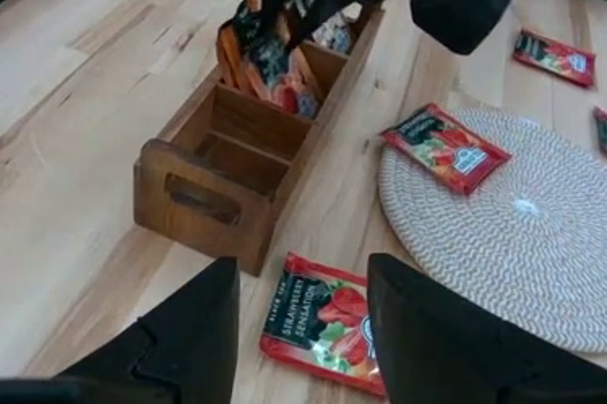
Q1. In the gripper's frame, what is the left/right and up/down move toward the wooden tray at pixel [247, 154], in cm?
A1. left 1.9 / down 3.8

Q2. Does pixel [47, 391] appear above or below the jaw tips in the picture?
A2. below

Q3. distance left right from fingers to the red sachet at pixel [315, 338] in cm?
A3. right 1.8

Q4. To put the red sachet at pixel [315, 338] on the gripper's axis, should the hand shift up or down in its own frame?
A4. down

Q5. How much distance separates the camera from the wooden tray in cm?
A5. 33.8

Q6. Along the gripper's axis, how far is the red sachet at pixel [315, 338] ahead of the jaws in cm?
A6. 12.7

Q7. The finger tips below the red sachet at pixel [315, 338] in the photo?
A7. no

